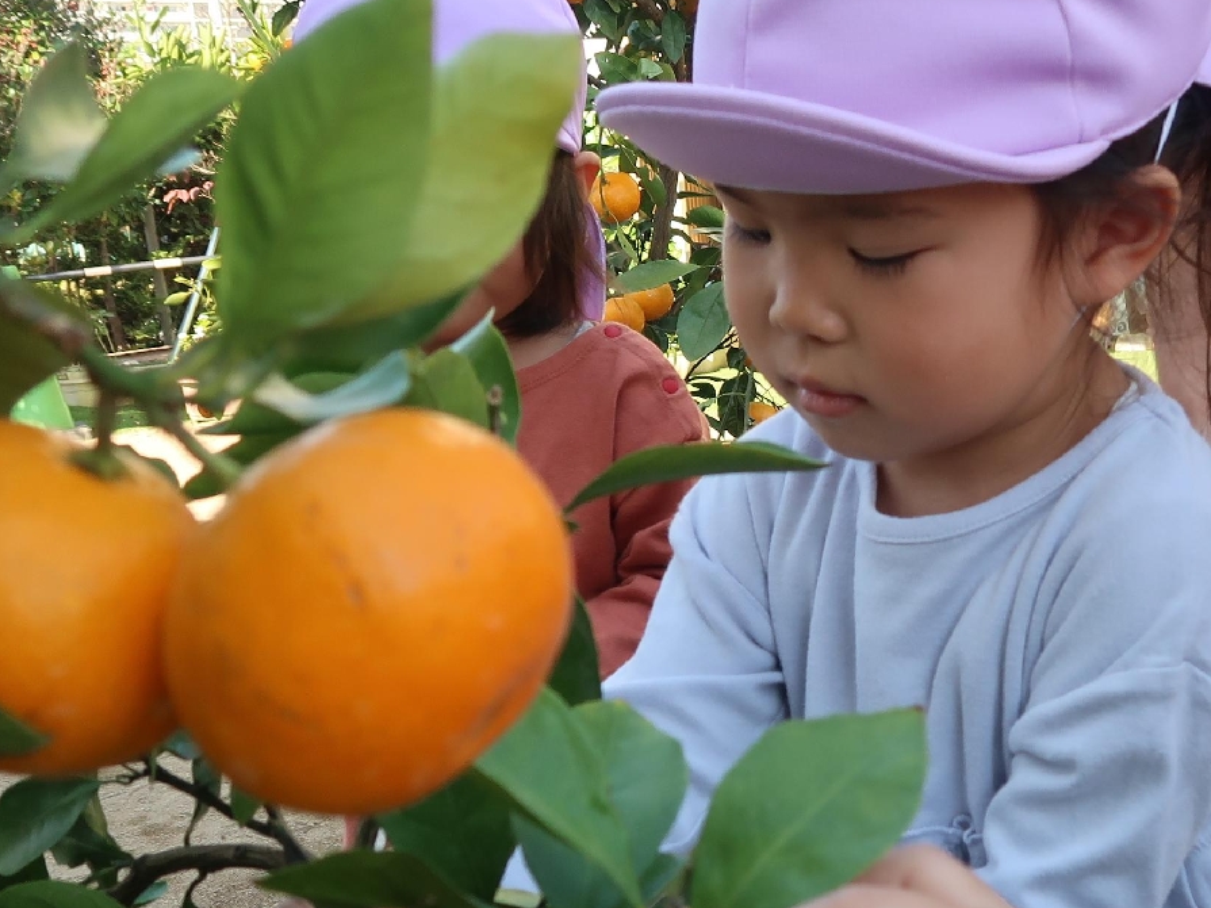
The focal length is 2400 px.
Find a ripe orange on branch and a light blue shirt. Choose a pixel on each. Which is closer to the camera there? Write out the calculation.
Ripe orange on branch: pixel (368, 609), depth ≈ 42.1 cm
Light blue shirt: pixel (1026, 747), depth ≈ 85.0 cm
Depths: 42.1 < 85.0
Answer: ripe orange on branch
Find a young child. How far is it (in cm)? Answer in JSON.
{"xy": [550, 290], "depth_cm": 146.0}
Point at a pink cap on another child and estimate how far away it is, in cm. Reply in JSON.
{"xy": [463, 19], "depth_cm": 109.4}
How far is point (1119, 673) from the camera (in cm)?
84.3
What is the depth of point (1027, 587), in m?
0.894
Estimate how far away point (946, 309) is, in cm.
85.9
